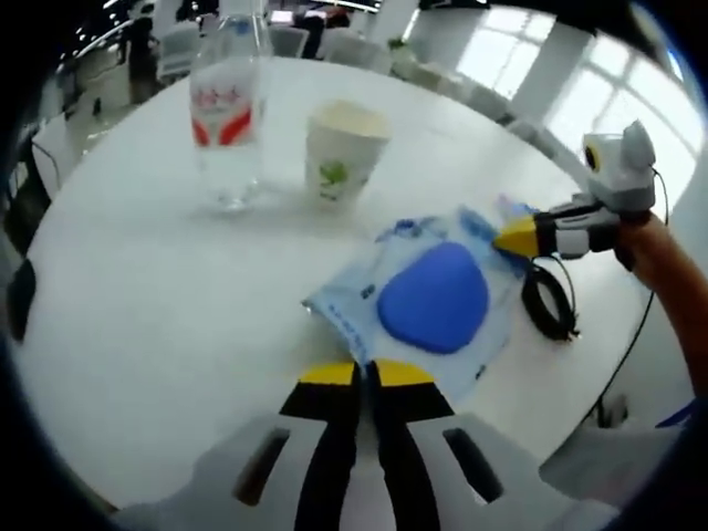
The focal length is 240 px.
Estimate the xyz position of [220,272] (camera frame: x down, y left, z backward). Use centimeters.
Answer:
(0.8, 9.7, -14.0)

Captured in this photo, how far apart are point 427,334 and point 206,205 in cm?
20.2

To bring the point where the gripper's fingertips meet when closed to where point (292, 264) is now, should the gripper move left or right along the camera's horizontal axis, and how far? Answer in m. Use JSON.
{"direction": "left", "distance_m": 0.047}

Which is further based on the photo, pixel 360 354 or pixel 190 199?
pixel 190 199

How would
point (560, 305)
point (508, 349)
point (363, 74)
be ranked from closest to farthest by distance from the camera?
1. point (508, 349)
2. point (560, 305)
3. point (363, 74)

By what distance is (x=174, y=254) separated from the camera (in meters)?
0.133

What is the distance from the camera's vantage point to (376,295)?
14.8 cm

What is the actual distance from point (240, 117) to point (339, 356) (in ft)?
0.523

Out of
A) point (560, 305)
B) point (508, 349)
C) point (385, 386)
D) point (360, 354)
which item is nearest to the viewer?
point (385, 386)

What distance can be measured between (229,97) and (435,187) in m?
0.249

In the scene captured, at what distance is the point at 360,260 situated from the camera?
173 millimetres

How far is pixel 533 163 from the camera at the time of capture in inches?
27.70

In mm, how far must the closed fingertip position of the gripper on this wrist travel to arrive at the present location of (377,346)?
12

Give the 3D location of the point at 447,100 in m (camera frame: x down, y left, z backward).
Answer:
(-0.709, -0.372, -0.813)

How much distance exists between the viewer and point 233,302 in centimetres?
13.2

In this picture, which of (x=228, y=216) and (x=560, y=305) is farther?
(x=560, y=305)

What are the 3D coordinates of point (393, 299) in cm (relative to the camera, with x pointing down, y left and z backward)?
(2.5, -1.9, -14.9)

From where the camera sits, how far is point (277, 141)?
0.246 m

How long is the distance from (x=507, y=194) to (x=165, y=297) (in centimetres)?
48.8

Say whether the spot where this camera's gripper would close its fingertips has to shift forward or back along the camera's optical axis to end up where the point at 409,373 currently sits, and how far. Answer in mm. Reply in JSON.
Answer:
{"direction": "back", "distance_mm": 29}

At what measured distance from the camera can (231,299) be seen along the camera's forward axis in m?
0.133

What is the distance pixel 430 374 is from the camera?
0.133 metres

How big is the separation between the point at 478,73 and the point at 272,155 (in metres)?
4.100

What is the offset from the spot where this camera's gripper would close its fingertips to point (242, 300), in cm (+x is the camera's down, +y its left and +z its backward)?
(-2.5, 7.4, -1.1)

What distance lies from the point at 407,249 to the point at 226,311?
14.2 cm

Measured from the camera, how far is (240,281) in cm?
14.2
